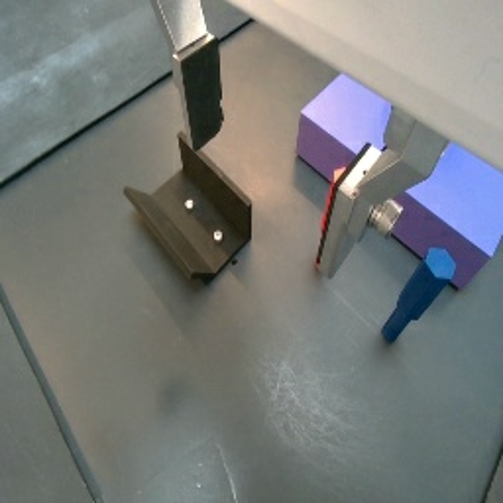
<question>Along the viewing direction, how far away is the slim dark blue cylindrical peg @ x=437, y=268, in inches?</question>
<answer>8.9 in.</answer>
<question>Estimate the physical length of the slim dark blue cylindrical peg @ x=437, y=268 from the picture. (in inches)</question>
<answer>3.8 in.</answer>
